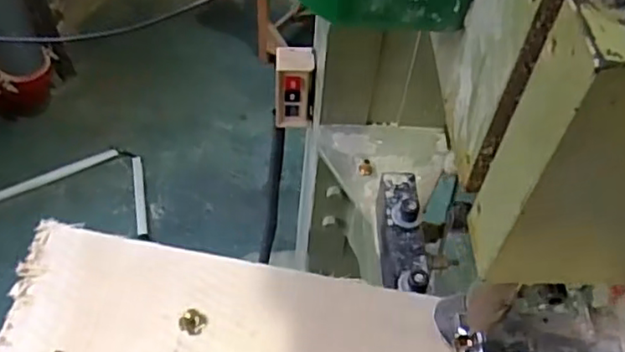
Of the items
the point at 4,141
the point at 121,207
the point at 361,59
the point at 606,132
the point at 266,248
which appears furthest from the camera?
the point at 4,141

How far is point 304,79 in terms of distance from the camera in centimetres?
82.6

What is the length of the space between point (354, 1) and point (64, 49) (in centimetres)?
189.2

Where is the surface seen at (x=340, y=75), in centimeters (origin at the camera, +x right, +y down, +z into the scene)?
(3.2, -11.6, 73.0)

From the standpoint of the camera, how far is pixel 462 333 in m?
0.41

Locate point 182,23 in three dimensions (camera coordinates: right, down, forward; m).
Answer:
(-0.421, -0.495, 2.042)

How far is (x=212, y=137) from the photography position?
2.00 m

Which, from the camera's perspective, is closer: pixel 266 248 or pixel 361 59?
pixel 361 59

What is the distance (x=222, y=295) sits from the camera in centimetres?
42.6

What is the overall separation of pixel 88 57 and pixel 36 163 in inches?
14.38

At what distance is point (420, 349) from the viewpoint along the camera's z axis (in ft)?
1.39

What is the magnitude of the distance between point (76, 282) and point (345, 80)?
0.42 metres

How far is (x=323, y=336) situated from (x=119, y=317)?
13.4 cm

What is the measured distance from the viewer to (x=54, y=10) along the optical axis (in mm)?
2072

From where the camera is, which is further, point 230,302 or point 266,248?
point 266,248

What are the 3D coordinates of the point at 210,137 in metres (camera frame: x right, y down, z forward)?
(-0.322, -0.121, 1.997)

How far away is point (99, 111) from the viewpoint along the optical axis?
1.98 m

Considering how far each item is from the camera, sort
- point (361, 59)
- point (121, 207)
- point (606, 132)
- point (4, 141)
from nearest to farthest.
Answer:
point (606, 132) < point (361, 59) < point (121, 207) < point (4, 141)

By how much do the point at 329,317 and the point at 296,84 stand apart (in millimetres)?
455

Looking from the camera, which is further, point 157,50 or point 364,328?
point 157,50

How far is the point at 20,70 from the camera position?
174.0 cm

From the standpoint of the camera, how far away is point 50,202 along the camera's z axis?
5.450 feet

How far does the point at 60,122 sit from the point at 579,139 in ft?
6.38
